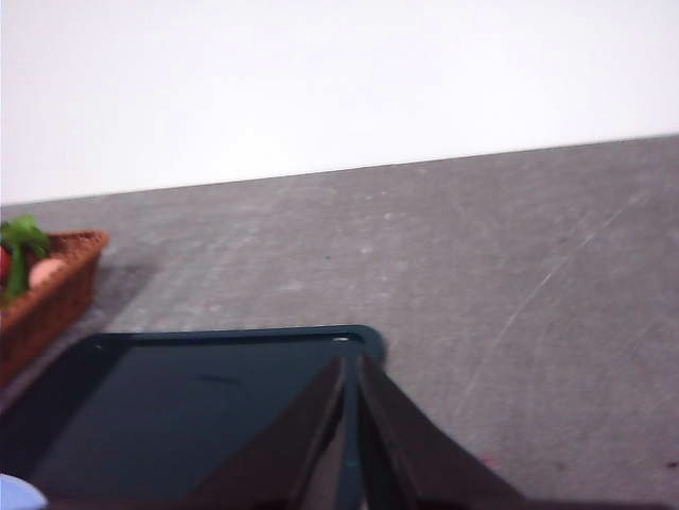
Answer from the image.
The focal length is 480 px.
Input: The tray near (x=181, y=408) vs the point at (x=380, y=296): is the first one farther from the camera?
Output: nope
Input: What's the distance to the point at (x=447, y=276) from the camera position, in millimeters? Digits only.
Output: 423
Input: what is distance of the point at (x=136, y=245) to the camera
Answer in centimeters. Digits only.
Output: 60.4
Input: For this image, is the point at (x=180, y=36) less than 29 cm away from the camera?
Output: nope
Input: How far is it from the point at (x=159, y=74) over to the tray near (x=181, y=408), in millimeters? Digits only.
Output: 549
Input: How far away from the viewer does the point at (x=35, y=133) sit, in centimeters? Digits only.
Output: 77.4
